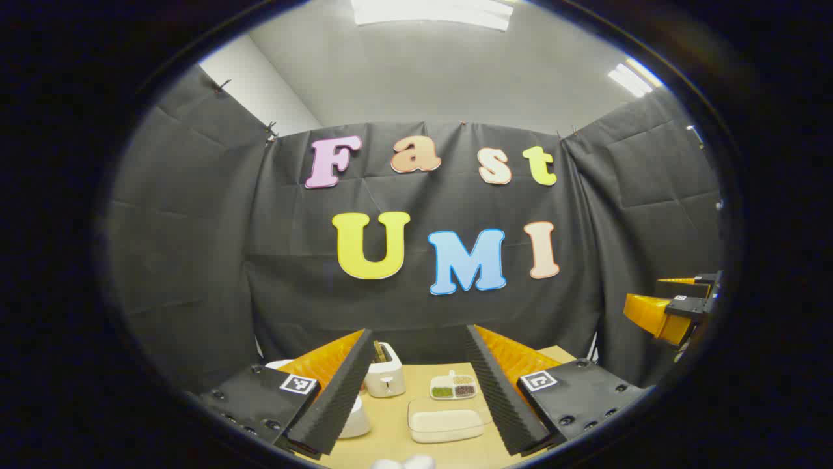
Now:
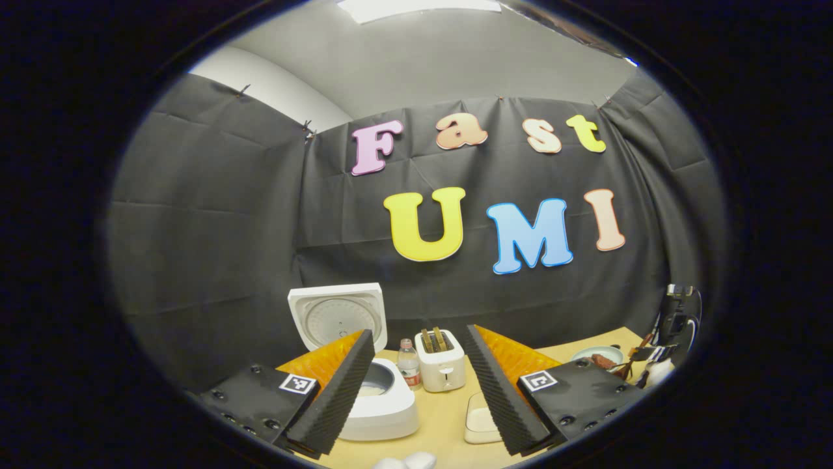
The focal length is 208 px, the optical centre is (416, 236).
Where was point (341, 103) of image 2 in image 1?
[310, 103]
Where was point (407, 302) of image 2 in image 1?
[350, 315]
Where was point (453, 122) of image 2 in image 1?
[410, 145]
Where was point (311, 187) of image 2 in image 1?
[265, 194]
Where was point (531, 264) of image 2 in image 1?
[465, 287]
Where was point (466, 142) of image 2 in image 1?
[419, 167]
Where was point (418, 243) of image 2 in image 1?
[361, 262]
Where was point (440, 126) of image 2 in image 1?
[397, 148]
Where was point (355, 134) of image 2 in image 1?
[314, 145]
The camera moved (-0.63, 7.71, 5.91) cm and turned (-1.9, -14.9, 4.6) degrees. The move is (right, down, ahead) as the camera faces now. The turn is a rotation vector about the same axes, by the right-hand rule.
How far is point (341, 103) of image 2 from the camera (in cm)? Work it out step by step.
Same point in image 1: (310, 103)
Lens distortion: too large to triangulate
Depth ≈ 213.4 cm
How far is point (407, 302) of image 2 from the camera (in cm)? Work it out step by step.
Same point in image 1: (350, 315)
Lens distortion: too large to triangulate
Depth ≈ 89.7 cm
